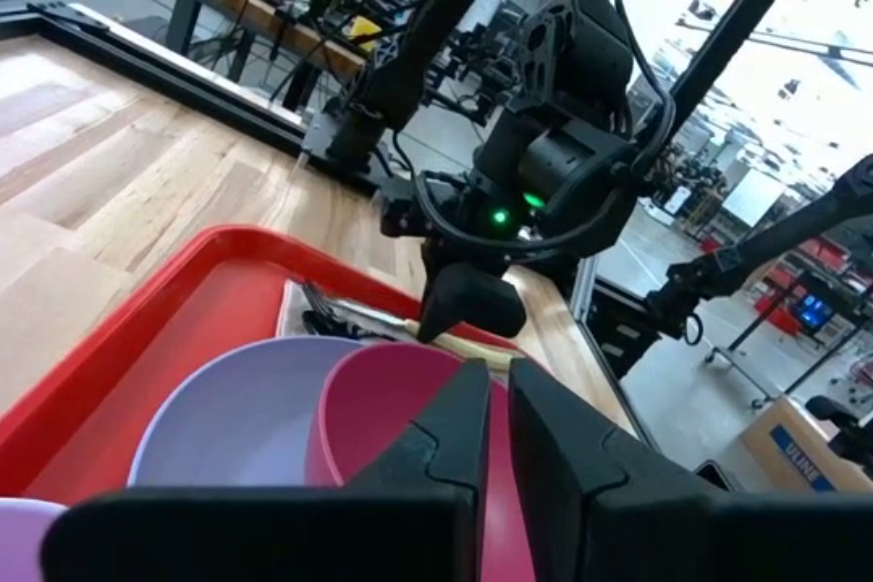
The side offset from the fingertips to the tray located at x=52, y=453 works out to 19.4 centimetres left.
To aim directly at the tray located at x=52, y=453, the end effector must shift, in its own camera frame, down.
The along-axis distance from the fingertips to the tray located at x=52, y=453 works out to 10.0 centimetres.
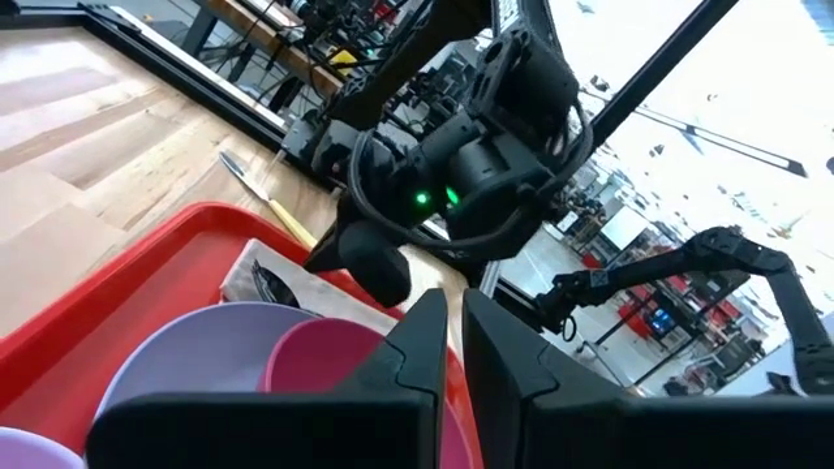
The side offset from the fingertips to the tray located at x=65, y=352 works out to 21.9 centimetres left.
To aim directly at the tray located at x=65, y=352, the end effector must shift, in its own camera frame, down.
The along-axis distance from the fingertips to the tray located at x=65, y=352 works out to 11.1 centimetres.
